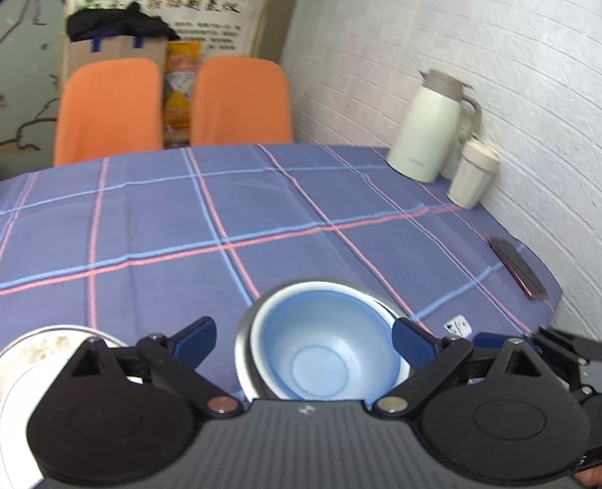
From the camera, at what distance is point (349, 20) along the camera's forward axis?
80.0cm

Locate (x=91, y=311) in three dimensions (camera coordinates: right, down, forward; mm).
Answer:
(-189, 58, 204)

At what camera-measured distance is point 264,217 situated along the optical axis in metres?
0.367

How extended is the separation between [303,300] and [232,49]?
4.452ft

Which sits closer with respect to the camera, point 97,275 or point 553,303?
point 97,275

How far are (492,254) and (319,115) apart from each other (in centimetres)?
85.9

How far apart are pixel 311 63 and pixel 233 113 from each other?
0.445 m

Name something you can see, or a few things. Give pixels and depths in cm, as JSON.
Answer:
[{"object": "white jug", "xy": [431, 128], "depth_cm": 53.5}, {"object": "dark notebook", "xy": [517, 267], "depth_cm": 40.8}, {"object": "small card", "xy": [459, 326], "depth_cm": 28.7}, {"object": "blue bowl", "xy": [323, 348], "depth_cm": 22.8}, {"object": "steel bowl", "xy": [242, 341], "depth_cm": 17.9}, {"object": "lidded cup", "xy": [473, 175], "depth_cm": 50.7}]

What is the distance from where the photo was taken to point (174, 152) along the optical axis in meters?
0.464

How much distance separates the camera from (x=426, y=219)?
466 mm

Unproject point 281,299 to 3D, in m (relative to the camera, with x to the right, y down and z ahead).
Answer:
(-0.014, 0.040, 0.210)

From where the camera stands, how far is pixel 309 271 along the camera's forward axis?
0.309m

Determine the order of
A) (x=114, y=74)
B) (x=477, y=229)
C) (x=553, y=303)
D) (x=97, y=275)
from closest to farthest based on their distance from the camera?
(x=97, y=275) → (x=553, y=303) → (x=477, y=229) → (x=114, y=74)

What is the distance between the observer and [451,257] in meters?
0.394

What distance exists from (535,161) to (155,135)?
3.205 feet

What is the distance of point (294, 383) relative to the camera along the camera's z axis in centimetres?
20.0

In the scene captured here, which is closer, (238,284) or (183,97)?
(238,284)

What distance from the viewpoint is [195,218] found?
1.105ft
